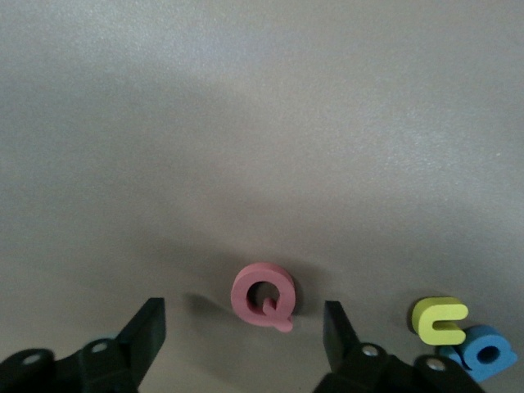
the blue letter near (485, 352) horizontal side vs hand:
right
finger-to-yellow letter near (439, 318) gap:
3.8 in
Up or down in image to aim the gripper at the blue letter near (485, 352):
down
